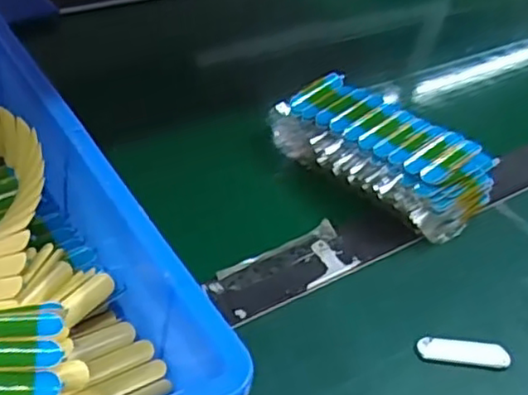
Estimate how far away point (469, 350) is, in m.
0.433
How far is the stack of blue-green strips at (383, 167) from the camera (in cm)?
54.7
